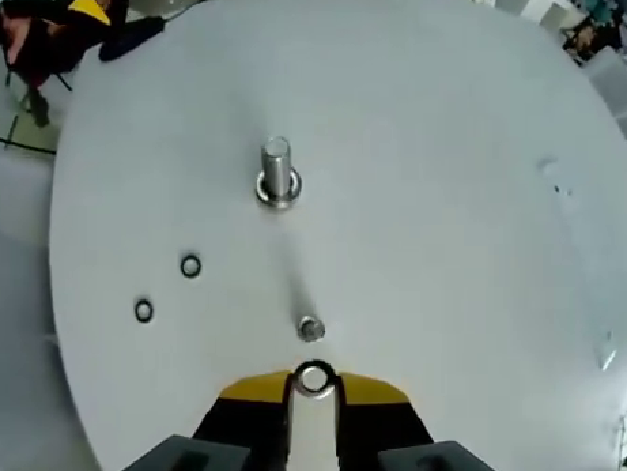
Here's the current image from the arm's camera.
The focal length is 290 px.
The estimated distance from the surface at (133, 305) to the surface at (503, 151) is 404 millimetres.
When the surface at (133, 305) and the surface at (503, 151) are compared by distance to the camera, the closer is the surface at (133, 305).
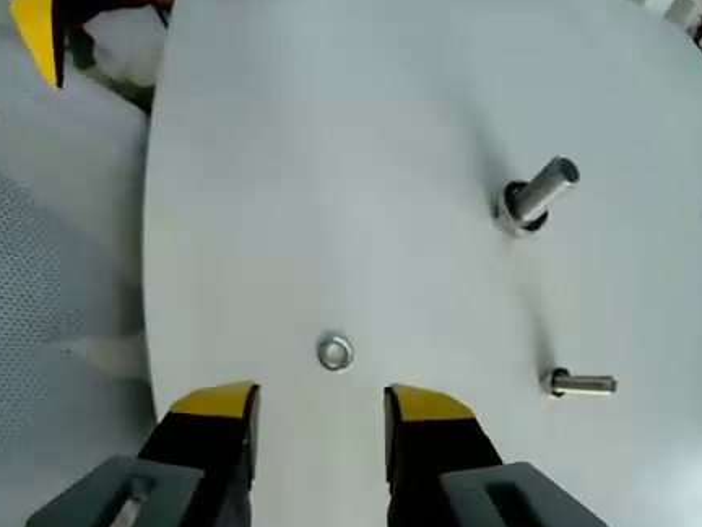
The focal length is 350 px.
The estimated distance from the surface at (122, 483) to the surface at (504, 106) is 303 millimetres.
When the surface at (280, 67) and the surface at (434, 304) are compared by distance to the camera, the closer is the surface at (434, 304).
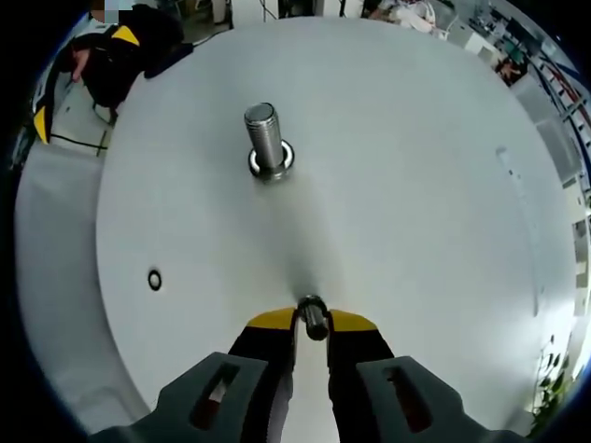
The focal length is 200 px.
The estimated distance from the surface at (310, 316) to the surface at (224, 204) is 105 millimetres.
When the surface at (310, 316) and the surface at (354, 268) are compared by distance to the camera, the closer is the surface at (310, 316).
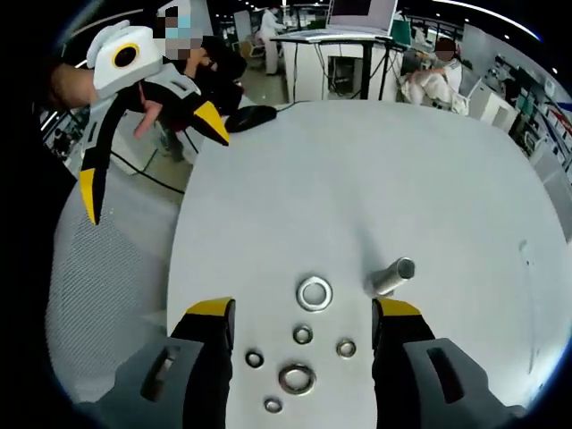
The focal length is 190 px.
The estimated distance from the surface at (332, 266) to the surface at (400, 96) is 2096 millimetres.
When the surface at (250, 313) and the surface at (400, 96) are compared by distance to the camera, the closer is the surface at (250, 313).
